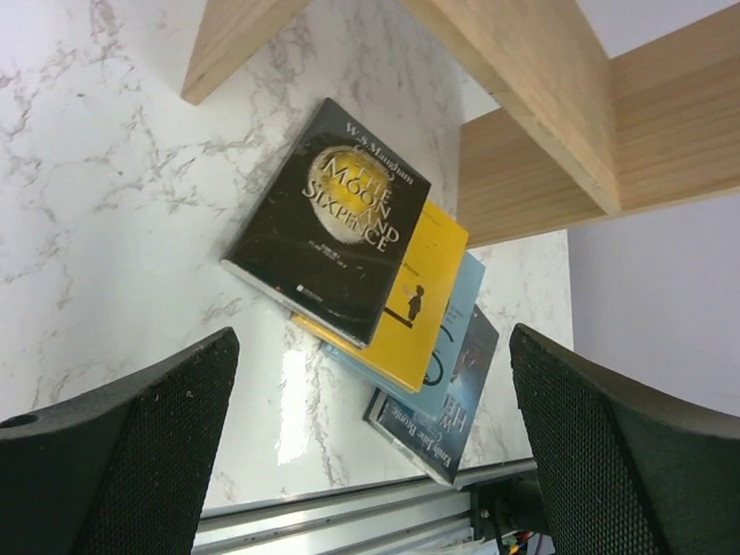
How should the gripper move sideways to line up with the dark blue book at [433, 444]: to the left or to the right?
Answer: Right
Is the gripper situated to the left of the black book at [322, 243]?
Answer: Nope
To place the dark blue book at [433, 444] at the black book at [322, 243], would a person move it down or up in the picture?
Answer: Up
